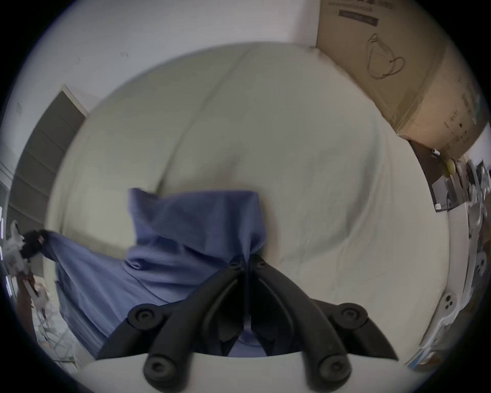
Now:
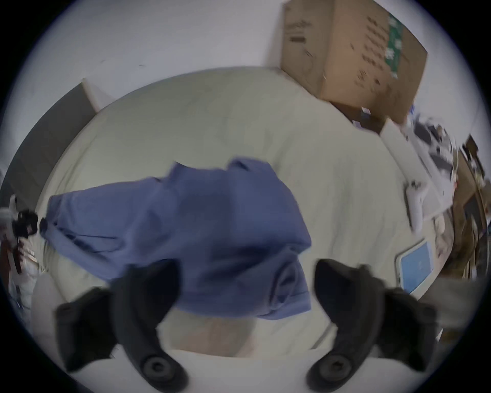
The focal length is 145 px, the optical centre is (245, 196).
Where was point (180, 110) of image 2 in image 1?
[154, 192]
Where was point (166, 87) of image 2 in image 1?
[147, 90]
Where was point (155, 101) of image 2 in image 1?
[124, 134]
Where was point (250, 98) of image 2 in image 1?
[303, 152]
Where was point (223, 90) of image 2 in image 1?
[237, 112]
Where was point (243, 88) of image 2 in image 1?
[280, 105]
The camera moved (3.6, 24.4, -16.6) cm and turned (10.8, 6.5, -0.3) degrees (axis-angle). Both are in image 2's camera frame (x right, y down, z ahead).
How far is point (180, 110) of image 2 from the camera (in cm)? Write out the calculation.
In image 1: (154, 192)
Lens distortion: too large to triangulate
Depth by eye ≈ 30.8 cm
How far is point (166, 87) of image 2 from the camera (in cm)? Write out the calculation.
In image 1: (147, 90)
Lens distortion: too large to triangulate
Depth by eye ≈ 48.2 cm
